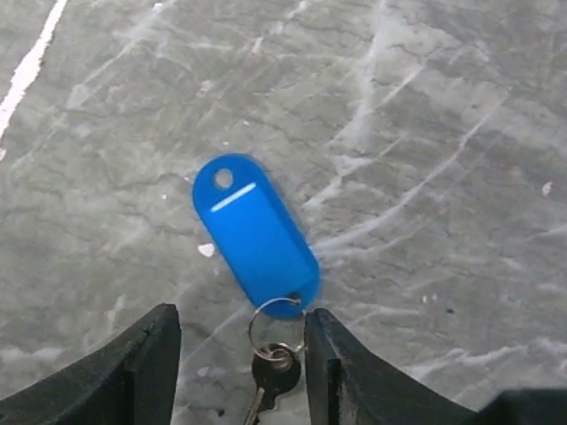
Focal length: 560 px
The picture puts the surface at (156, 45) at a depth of 0.159 m.
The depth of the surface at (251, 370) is 0.157 m.
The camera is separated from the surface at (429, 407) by 0.076 m.
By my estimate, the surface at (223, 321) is 0.157 m from the camera.
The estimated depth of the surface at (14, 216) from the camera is 0.157 m.
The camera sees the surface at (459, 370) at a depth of 0.158 m.
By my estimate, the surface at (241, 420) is 0.157 m from the camera.
